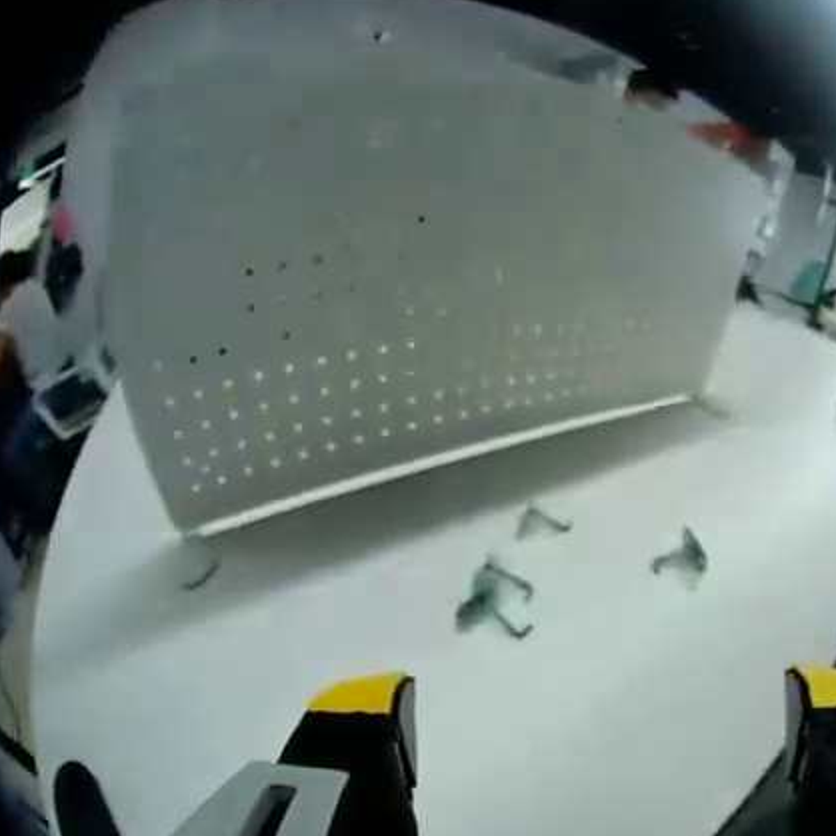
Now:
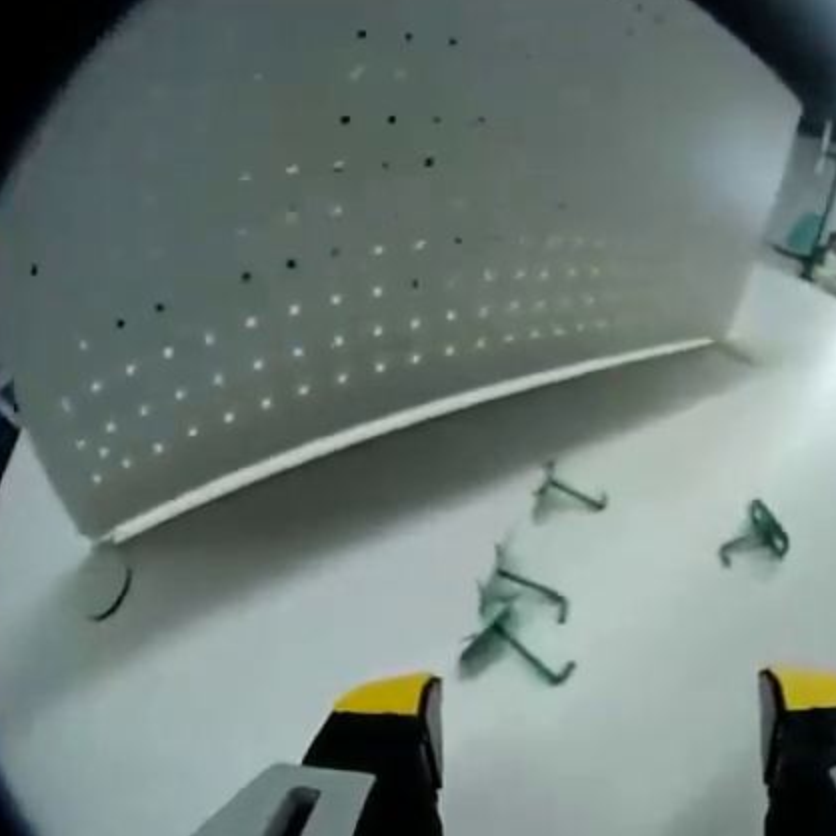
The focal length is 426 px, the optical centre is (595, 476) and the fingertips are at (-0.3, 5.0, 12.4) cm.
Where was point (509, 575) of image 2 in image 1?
[493, 568]
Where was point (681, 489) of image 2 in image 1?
[631, 519]
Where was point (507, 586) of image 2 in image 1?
[491, 575]
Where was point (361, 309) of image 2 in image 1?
[375, 389]
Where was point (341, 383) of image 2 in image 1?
[359, 442]
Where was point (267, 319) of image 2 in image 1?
[305, 396]
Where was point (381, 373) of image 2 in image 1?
[387, 436]
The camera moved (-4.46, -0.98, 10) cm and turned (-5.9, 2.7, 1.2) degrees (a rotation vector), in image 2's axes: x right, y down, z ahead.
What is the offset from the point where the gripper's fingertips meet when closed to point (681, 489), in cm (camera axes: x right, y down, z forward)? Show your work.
In image 1: (631, 519)
Lens distortion: small
Corrected for the turn = (631, 519) rotated by (5.9, -2.7, -1.2) degrees = (611, 474)
Shift in x = 611 - 681 = -70 px
Pixels from centre = 611 - 595 = 16 px
Depth = (focal length * move right - pixels from centre * move ahead) / shift = (426 * (-4.46) - 16 * 10) / (-70) = (-1899.96 - 160) / (-70) = -2059.96 / (-70) = 29.4 cm
Right of the camera = (x - centre x) * depth / focal length = (681 - 595) * 29.4 / 426 = 5.9 cm
Down from the camera = (y - centre y) * depth / focal length = (489 - 476) * 29.4 / 426 = 0.9 cm
Offset = (right, down, depth) - fingertips = (5.9, 0.9, 29.4) - (-0.3, 5.0, 12.4) = (6.2, -4.1, 17.0) cm
Between the fingers? no
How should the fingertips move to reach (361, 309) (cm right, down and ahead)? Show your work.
In image 1: (375, 389)
Lens distortion: too large to triangulate
Depth by eye ~ 20.4 cm
Right of the camera ~ -13.5 cm
Down from the camera ~ -9.6 cm
Offset = (right, down, depth) - fingertips = (-13.5, -9.6, 20.4) - (-0.3, 5.0, 12.4) = (-13.2, -14.6, 8.0) cm
Between the fingers? no
